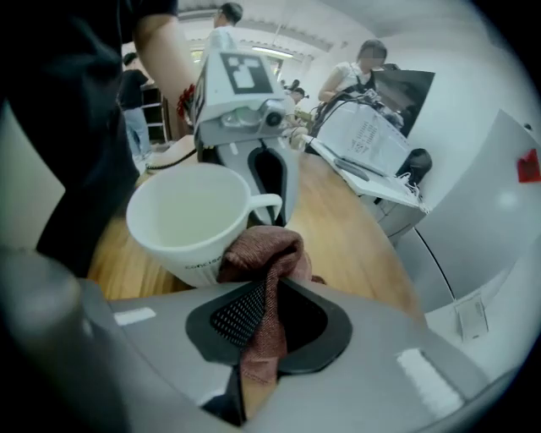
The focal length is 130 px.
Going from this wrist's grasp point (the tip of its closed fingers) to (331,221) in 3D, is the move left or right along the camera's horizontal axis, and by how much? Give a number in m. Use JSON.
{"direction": "right", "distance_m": 0.133}

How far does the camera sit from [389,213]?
1034 millimetres

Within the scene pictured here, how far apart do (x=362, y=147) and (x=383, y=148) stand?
0.413 ft

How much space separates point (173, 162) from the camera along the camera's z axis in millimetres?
264

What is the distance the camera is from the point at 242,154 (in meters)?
0.124

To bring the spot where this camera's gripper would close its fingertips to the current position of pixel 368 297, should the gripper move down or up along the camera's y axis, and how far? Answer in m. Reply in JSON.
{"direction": "down", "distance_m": 0.081}

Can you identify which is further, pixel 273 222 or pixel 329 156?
pixel 329 156

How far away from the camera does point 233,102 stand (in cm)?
9.0

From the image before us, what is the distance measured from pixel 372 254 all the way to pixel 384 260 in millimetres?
37

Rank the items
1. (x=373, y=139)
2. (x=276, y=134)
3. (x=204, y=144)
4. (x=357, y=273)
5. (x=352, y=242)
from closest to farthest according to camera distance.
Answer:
(x=204, y=144) → (x=276, y=134) → (x=357, y=273) → (x=352, y=242) → (x=373, y=139)

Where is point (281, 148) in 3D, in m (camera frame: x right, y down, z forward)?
(0.011, -0.083, 0.150)

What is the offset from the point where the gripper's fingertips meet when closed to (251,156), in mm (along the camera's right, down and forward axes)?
(-16, -116, 23)

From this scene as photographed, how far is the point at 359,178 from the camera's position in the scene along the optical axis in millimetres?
429

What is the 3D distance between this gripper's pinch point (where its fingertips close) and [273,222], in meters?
0.053

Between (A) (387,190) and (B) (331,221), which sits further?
(A) (387,190)

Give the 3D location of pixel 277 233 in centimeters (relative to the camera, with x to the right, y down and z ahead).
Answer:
(0.5, 1.7, 11.1)

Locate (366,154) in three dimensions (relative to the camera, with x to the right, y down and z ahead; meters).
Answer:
(0.445, -0.283, 0.489)

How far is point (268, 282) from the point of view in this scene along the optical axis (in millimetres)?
102

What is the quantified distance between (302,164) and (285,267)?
1.316ft

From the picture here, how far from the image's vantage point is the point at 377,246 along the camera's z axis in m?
0.236

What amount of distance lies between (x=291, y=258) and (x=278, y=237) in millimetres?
22

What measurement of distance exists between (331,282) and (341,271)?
0.090 feet

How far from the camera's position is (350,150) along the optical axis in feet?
1.589

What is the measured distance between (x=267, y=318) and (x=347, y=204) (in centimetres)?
33.2

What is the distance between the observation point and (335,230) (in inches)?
9.39

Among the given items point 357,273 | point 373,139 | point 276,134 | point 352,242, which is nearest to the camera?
point 276,134

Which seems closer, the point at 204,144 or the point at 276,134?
the point at 204,144
